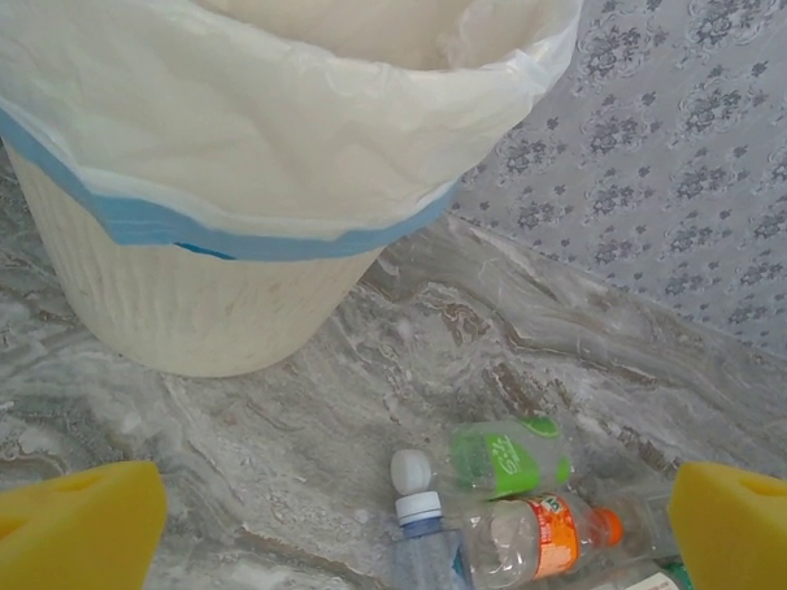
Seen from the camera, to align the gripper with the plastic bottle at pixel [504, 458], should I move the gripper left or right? right
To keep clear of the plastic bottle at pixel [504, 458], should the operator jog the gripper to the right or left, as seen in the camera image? left
